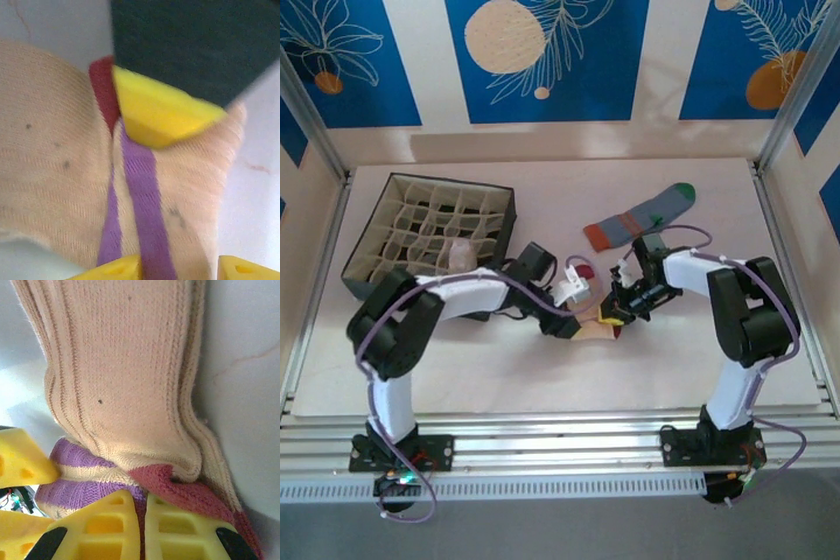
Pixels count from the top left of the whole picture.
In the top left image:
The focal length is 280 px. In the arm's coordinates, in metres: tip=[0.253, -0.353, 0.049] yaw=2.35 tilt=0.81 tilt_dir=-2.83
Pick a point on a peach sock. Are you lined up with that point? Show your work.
Peach sock: at (183, 189)
Going straight down, the gripper lands at: (178, 270)
Gap right in the picture: about 0.002 m
Gap up in the picture: about 0.029 m
Picture right, in the arm's axes = (cos(yaw), sin(yaw)) = (cos(2.35), sin(2.35)) = (-0.703, 0.711)
Picture up, in the arm's axes = (-sin(yaw), cos(yaw)) = (-0.711, -0.703)
Move = gap right * picture right + gap up * picture up = 0.002 * (-0.703, 0.711) + 0.029 * (-0.711, -0.703) = (-0.022, -0.019) m
Target = tip + move = (0.253, -0.353) + (-0.022, -0.019) = (0.231, -0.372) m
Length of the move = sqrt((-0.022)^2 + (-0.019)^2) = 0.029 m
Lined up (within 0.02 m)? 0.029 >= 0.02, so no
